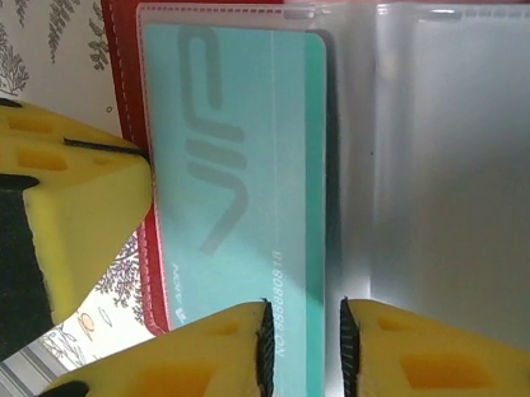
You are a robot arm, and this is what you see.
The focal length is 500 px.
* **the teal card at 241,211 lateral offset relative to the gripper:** left: 1.5 centimeters
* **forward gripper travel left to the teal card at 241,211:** 2.5 centimeters
